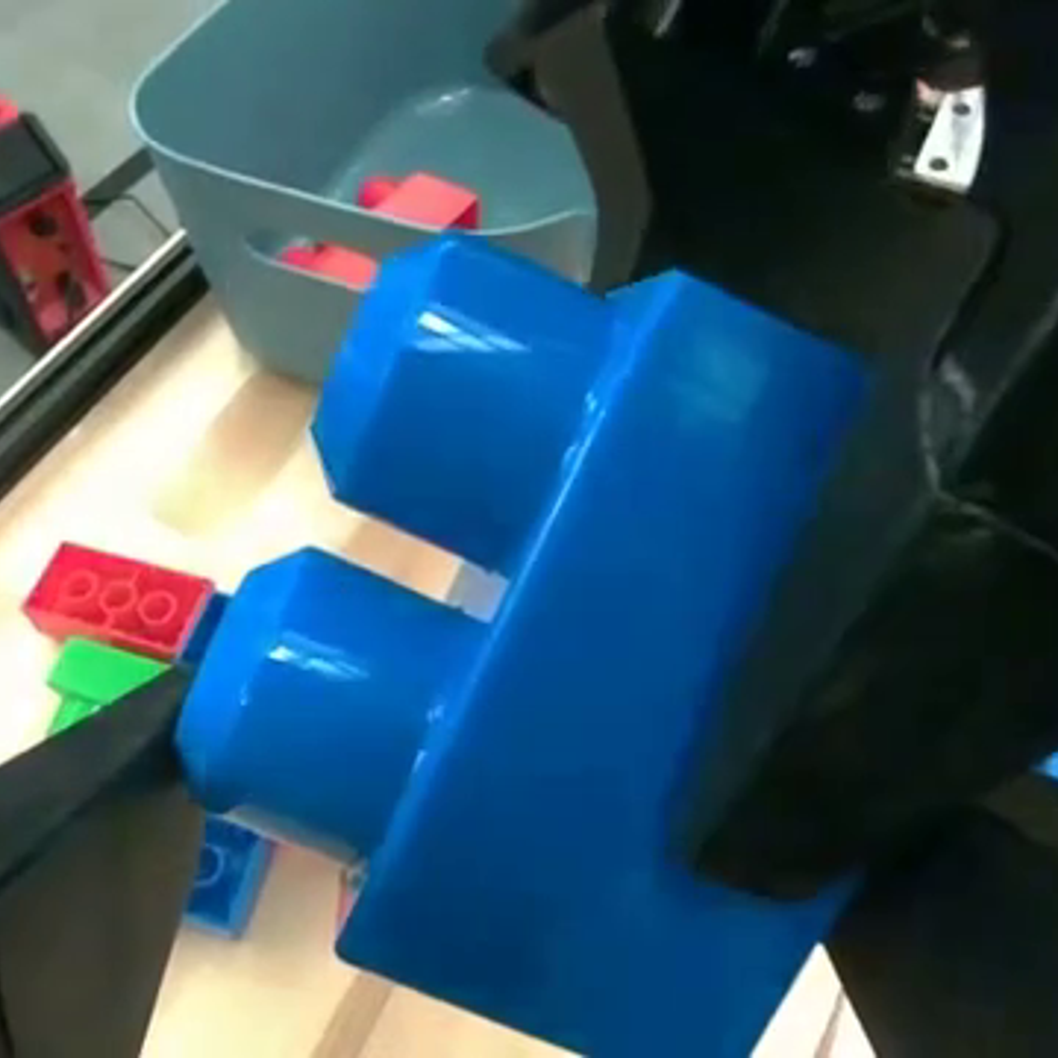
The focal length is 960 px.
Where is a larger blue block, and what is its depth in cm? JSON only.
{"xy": [586, 436], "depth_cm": 7.2}
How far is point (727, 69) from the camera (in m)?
0.109
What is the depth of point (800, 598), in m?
0.068
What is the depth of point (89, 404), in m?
0.428
